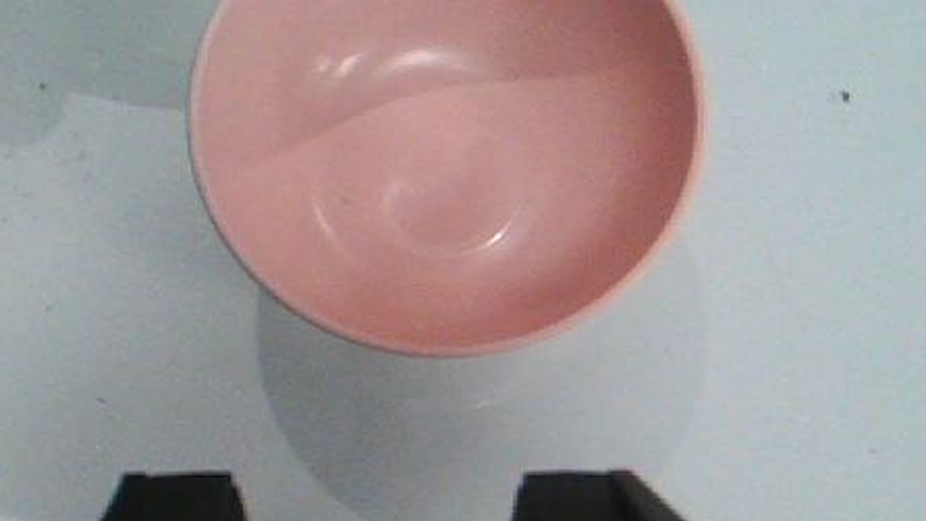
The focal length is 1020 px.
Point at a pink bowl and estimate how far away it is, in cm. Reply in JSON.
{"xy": [447, 117], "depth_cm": 31.7}
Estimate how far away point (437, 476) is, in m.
0.30
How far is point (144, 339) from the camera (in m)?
0.32
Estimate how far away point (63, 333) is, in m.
0.32
